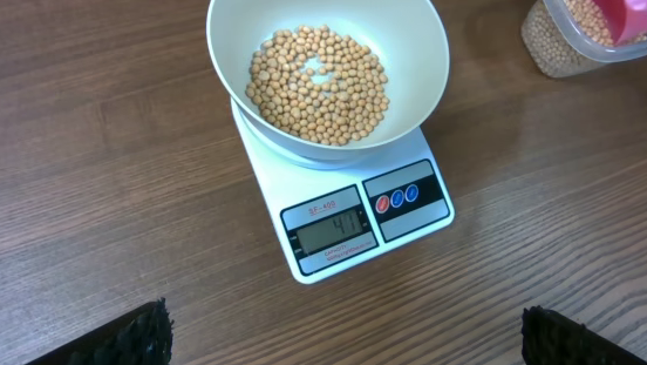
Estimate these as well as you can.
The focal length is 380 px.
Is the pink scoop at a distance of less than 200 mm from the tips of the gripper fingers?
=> no
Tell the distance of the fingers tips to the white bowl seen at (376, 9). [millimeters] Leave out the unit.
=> 288
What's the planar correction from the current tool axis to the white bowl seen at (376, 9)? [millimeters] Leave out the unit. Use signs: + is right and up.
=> (17, 68)
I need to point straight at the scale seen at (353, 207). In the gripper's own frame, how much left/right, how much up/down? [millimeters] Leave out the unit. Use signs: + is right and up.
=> (-2, -79)
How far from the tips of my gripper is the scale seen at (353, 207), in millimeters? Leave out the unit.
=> 221
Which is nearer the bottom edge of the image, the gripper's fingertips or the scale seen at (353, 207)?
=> the gripper's fingertips
